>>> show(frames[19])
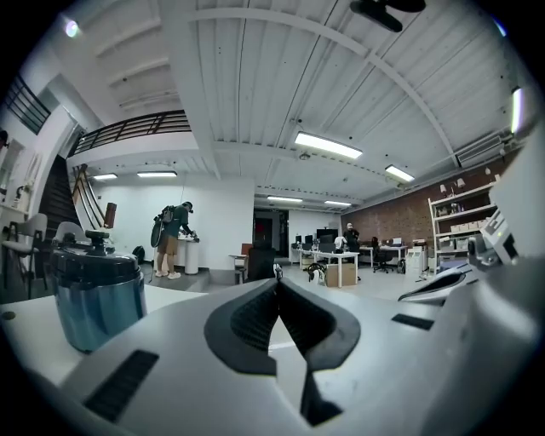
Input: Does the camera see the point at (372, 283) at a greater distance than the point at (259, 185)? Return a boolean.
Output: false
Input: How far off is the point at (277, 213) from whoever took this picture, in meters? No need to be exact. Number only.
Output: 5.4
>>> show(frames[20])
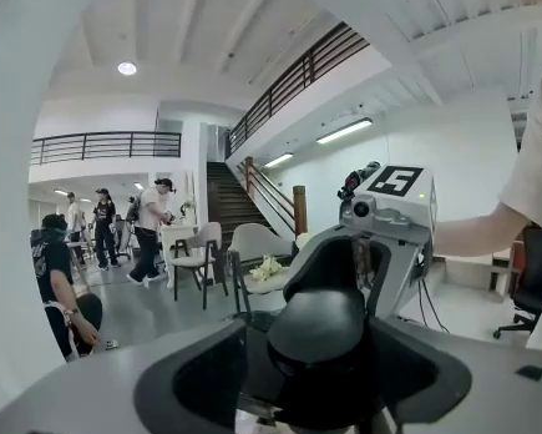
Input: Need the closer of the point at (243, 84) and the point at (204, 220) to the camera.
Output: point at (204, 220)
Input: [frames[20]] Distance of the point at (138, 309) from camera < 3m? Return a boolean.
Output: true
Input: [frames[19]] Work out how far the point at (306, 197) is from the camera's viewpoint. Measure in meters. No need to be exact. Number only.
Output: 4.7
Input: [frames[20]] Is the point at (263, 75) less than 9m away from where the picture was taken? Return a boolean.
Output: true
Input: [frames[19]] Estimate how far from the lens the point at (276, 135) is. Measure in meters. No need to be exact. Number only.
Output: 2.1
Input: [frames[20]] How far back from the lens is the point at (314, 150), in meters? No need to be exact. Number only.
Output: 4.3
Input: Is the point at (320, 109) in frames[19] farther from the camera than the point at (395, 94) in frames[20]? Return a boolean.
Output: false
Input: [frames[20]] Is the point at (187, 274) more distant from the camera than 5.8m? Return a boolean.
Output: false
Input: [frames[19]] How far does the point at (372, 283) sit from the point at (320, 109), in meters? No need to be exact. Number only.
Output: 3.8
